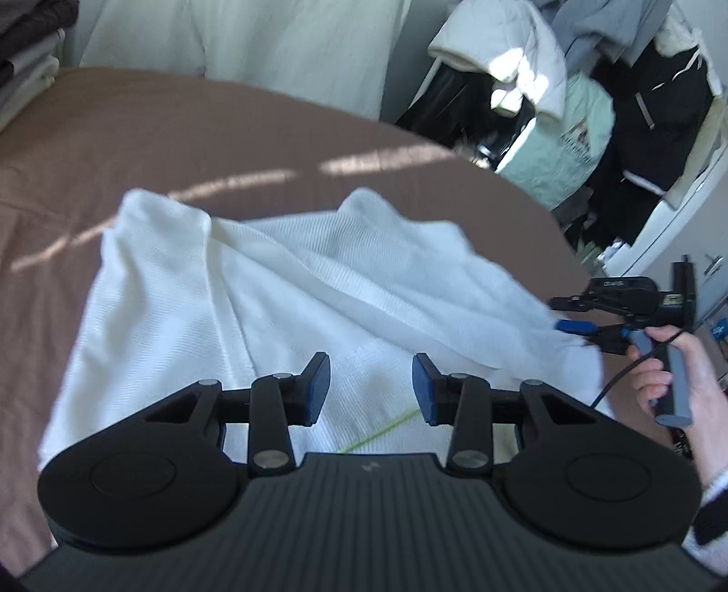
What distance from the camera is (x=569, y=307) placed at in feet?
1.21

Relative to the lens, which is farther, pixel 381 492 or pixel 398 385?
pixel 398 385

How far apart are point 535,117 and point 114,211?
1157 millimetres

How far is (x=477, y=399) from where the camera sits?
88mm

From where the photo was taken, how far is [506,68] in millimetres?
724

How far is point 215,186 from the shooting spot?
32.5cm

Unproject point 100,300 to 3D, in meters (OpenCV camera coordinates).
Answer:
(-0.184, 0.009, 0.185)

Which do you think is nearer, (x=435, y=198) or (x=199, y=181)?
(x=199, y=181)

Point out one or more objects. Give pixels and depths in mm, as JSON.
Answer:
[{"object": "white knit garment", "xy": [291, 282], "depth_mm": 272}, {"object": "brown bed", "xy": [135, 135], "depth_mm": 322}]

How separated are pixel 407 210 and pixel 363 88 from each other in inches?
20.70

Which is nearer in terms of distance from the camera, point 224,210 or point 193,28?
point 224,210

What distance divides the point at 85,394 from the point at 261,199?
0.26m

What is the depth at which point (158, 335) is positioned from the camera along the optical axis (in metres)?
0.19

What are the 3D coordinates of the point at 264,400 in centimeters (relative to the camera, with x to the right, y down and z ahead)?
(-2.8, 3.1, 8.7)

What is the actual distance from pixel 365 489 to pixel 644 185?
1.61 meters

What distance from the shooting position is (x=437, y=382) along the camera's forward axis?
0.362 feet

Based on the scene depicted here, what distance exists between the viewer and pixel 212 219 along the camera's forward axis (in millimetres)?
261

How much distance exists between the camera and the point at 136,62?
0.56 meters
